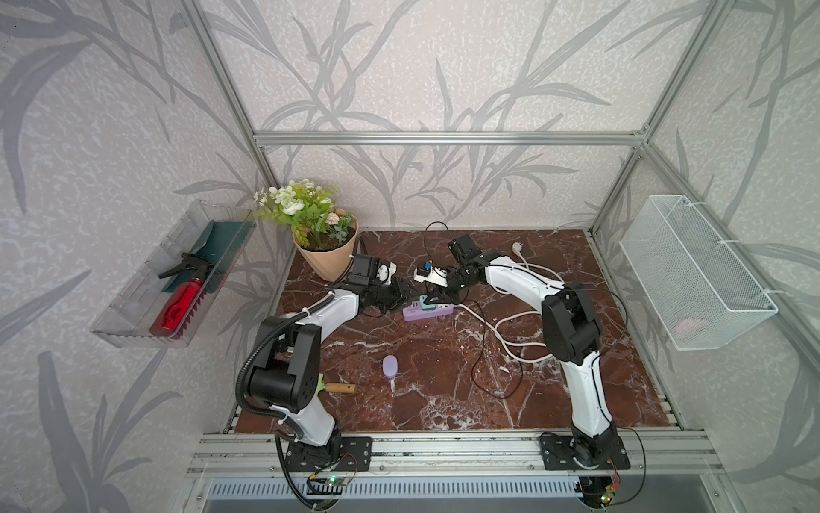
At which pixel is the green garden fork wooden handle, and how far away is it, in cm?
(339, 387), 83.2 cm
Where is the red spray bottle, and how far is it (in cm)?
(181, 300), 61.3 cm
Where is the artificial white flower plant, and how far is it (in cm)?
(306, 207), 88.7 cm
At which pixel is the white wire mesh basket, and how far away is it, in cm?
(708, 302), 62.2 cm
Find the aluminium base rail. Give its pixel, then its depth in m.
(666, 454), 0.763 m
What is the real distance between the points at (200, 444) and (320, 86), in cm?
96.7
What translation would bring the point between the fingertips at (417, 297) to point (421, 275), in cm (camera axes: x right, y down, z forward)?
1.4, -6.8, -8.4
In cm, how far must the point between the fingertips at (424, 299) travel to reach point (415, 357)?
16.6
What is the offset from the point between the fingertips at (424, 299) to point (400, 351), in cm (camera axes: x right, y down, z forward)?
-7.1, 15.2, 0.2
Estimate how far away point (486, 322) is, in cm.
96.5
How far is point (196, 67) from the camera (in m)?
0.754
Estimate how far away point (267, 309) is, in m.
1.065
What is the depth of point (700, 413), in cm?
79.3
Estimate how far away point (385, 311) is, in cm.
85.0
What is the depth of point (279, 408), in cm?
50.3
